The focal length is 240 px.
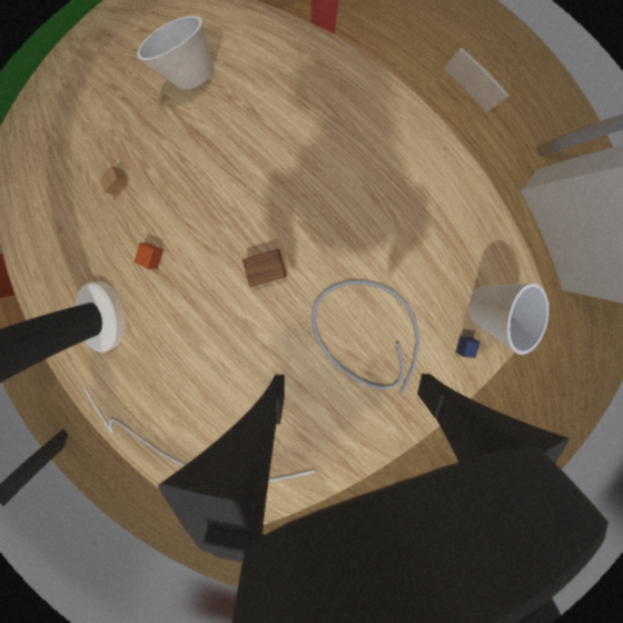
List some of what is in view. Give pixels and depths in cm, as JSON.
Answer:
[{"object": "cup", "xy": [524, 317], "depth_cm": 19.5}, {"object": "cube", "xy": [467, 346], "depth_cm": 23.0}, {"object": "block", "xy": [265, 267], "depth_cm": 21.1}]

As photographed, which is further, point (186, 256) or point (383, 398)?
point (383, 398)

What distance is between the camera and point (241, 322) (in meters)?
0.242

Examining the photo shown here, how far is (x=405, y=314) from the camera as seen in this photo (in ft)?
0.795

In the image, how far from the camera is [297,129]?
0.204m

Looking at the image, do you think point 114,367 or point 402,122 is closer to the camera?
point 402,122

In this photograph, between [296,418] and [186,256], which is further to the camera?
[296,418]

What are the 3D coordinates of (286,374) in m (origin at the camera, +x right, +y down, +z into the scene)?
(-0.027, 0.067, 0.254)

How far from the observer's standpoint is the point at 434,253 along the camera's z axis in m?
0.230

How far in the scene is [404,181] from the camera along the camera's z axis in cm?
21.6

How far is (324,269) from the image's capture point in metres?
0.233

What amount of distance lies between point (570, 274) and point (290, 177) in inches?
80.39

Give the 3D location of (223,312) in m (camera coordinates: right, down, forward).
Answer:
(-0.091, 0.001, 0.240)

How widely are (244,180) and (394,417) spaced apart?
0.314 meters

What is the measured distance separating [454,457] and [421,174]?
2.037 meters

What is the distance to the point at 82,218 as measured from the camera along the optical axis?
21.3 cm

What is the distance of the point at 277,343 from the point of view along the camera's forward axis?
9.72 inches

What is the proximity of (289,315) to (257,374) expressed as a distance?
0.075 meters
